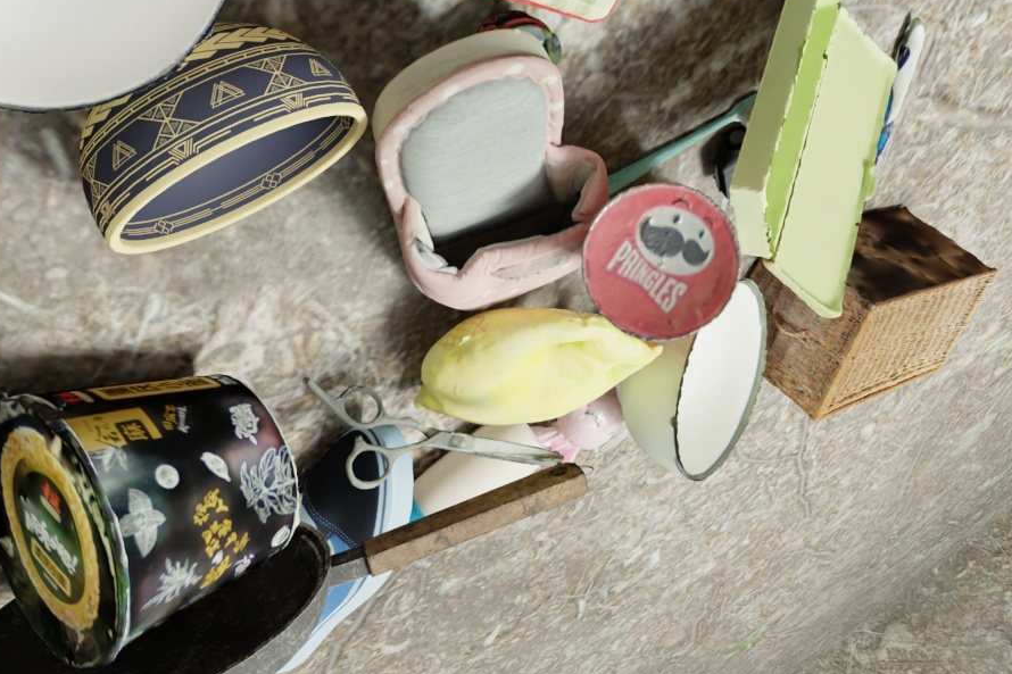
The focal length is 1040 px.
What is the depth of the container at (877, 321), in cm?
86.8
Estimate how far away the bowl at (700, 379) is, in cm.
78.1
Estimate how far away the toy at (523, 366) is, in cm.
66.3
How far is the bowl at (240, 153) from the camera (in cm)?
41.2
